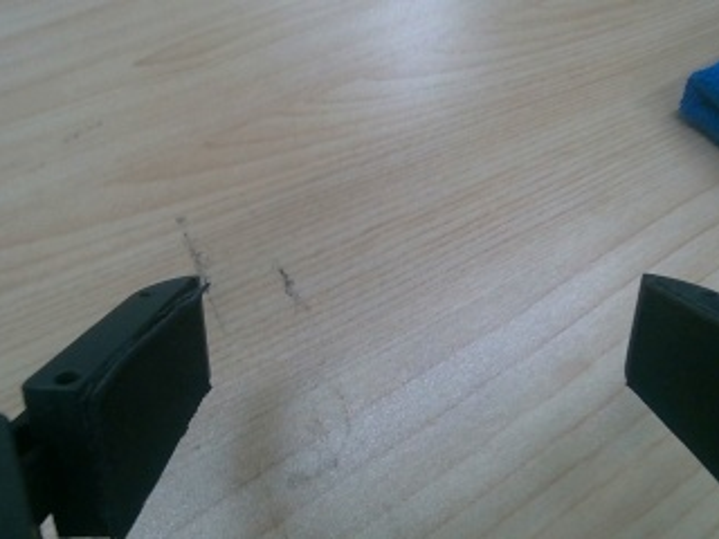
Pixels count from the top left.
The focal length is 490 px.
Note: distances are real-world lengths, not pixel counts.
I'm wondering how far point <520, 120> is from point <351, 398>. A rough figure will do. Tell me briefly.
roughly 112 millimeters
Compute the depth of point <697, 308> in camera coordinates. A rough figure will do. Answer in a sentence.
Point <697, 308> sits about 78 millimeters away.
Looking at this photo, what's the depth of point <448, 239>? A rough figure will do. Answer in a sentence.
I'd estimate 145 millimeters.
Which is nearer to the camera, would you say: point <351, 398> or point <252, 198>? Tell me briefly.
Closer: point <351, 398>
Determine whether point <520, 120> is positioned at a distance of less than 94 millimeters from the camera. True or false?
False
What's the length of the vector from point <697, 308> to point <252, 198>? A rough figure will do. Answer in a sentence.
They're about 121 millimeters apart.
